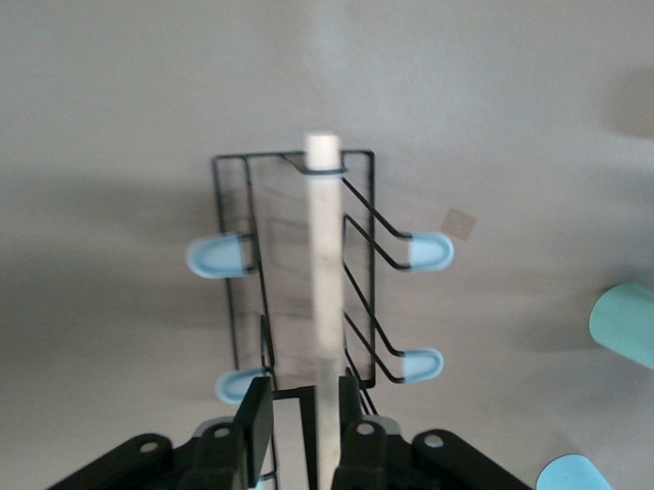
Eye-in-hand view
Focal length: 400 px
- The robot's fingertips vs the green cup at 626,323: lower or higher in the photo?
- lower
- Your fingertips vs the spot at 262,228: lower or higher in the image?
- lower
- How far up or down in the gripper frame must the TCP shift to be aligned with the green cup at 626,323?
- 3.0 centimetres down
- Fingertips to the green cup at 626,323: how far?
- 37.7 centimetres
